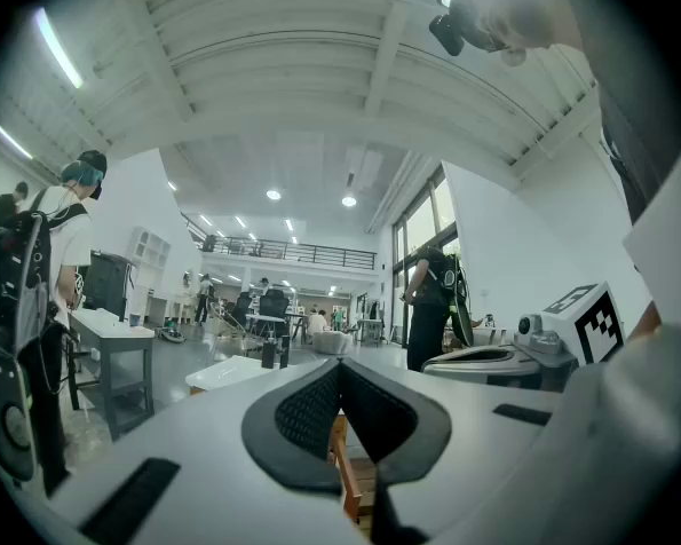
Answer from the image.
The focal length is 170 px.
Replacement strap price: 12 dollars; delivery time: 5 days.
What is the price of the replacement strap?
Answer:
The replacement strap costs 12 dollars.
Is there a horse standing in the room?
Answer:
No, there isn't.
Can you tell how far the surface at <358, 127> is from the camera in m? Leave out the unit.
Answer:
1.31
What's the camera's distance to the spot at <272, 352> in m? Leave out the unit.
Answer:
0.80
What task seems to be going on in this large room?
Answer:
People working with wearable backpack equipment
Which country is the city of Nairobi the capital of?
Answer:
Nairobi is the capital of Kenya.
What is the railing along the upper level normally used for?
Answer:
Keeping people from falling
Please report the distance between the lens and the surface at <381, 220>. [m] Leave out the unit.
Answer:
6.54
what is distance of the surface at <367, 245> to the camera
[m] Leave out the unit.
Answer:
7.50
